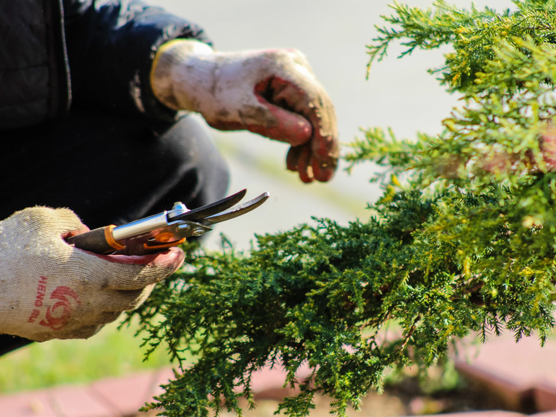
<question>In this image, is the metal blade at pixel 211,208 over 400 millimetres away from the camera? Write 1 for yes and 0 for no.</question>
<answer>1</answer>
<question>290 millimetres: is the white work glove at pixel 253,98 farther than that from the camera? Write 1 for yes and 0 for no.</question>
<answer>1</answer>
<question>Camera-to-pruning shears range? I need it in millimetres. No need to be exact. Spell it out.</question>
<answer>Five hundred thirty-three millimetres.</answer>
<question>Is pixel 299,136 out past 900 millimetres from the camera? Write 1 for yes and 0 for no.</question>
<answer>0</answer>
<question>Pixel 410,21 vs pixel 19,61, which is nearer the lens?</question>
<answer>Pixel 410,21.</answer>
